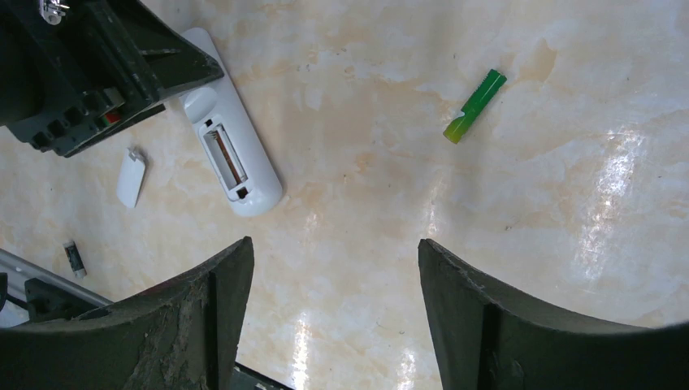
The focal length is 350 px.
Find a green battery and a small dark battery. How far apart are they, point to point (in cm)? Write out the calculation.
Green battery: at (494, 80), depth ≈ 18.5 cm
Small dark battery: at (70, 247), depth ≈ 39.2 cm
Offset across the image ≈ 40.7 cm
Depth offset = 39.2 - 18.5 = 20.7 cm
Total distance = sqrt(offset across the image^2 + depth offset^2) = sqrt(40.7^2 + 20.7^2) = 45.7 cm
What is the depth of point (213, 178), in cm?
29.0
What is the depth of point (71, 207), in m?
0.384
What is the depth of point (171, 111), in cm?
29.3
